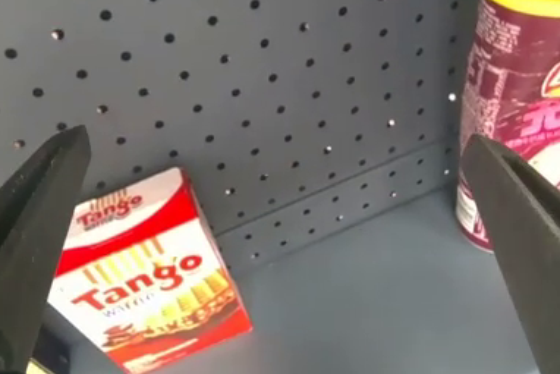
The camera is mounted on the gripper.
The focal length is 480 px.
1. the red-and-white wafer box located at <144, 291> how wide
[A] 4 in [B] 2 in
A
